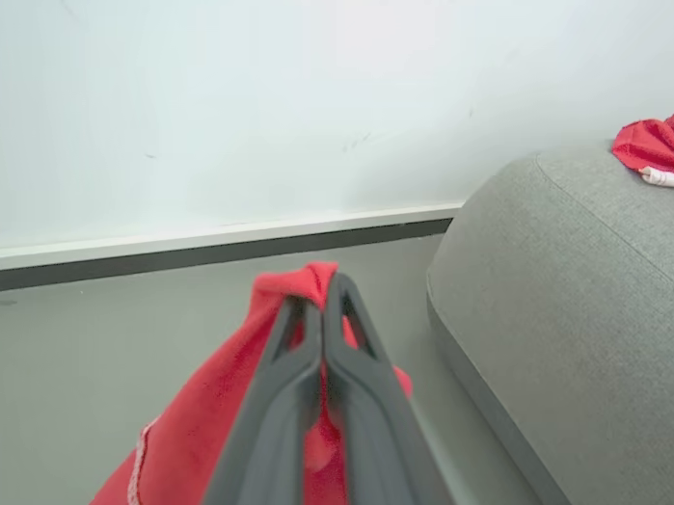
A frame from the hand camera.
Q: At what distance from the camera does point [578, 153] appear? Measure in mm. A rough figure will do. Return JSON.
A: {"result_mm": 523}
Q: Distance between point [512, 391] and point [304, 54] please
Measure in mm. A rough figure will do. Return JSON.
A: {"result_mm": 463}
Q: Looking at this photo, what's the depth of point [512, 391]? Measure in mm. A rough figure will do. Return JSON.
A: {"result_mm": 522}
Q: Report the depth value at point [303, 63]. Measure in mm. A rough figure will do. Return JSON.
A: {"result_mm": 582}
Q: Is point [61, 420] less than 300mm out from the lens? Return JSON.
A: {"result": false}
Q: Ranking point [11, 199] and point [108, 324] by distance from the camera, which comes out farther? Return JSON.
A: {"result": "point [108, 324]"}
